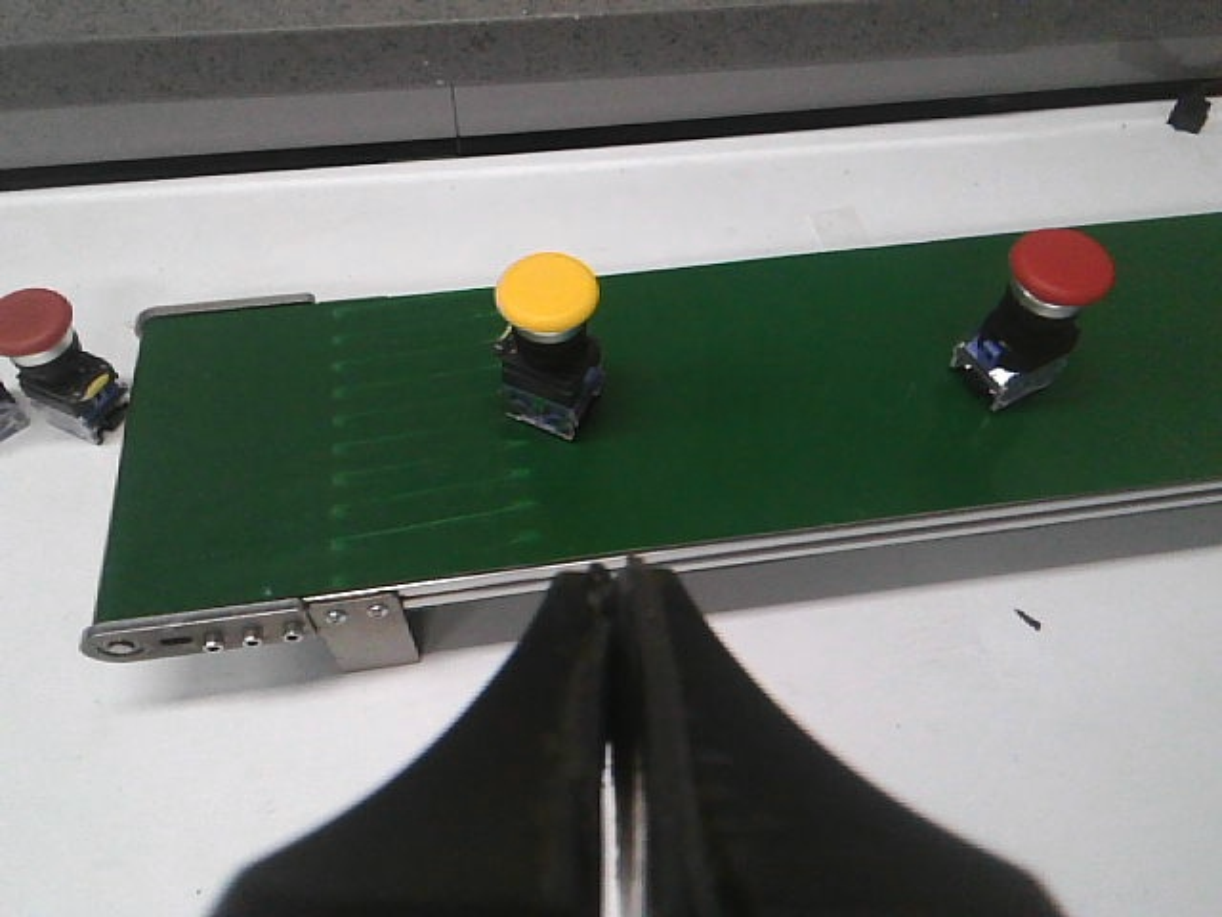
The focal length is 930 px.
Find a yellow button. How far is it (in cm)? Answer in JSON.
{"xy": [548, 287], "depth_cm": 34.0}
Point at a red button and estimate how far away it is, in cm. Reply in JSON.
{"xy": [1062, 266], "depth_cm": 36.1}
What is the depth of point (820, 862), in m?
0.061
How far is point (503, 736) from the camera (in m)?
0.079
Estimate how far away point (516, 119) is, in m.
0.589
